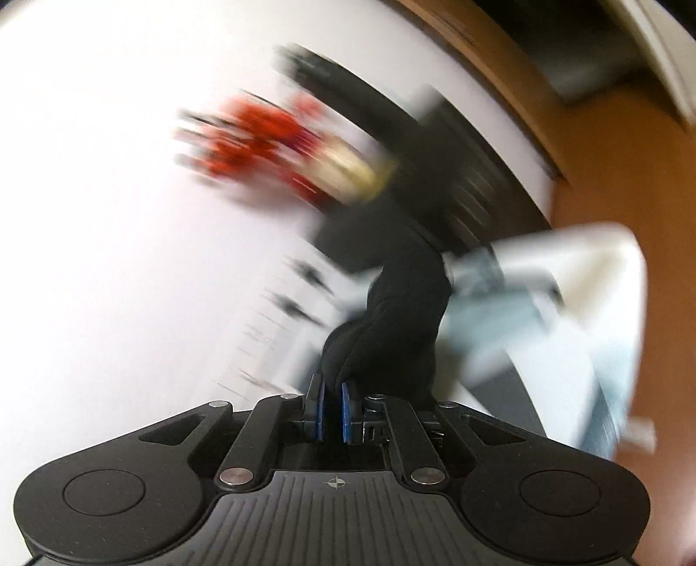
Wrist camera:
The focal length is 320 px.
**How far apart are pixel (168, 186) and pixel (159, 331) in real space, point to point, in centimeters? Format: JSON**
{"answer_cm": 24.3}

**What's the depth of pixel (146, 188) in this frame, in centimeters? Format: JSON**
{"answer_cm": 45.7}

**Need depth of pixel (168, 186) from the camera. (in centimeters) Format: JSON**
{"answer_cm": 47.2}

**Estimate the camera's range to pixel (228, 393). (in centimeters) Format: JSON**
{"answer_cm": 51.2}

